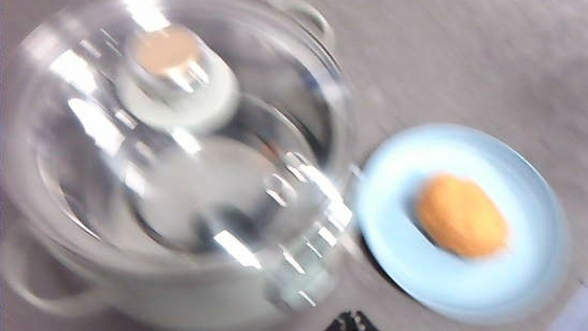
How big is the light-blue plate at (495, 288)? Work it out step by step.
True size ≈ 22.0 cm
Edges: (383, 144), (540, 301)
Size in pixels = √((540 − 383)² + (301 − 144)²) = 222 px
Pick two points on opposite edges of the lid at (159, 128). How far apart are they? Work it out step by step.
True size ≈ 23.3 cm
Edges: (8, 128), (350, 128)
Size in pixels = 350 − 8 = 342 px
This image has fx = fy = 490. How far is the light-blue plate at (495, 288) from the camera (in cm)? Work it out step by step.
Distance = focal length × true size ÷ size in pixels = 490 × 22.0 ÷ 222 = 48.6 cm
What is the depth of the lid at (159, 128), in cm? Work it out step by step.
Distance = focal length × true size ÷ size in pixels = 490 × 23.3 ÷ 342 = 33.4 cm
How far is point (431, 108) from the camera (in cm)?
55.6
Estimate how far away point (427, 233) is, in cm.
48.1
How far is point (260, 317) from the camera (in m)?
0.395
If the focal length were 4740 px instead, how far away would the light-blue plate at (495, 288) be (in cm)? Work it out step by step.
Distance = focal length × true size ÷ size in pixels = 4740 × 22.0 ÷ 222 = 469.7 cm
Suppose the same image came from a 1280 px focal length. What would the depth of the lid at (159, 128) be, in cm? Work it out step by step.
Distance = focal length × true size ÷ size in pixels = 1280 × 23.3 ÷ 342 = 87.2 cm
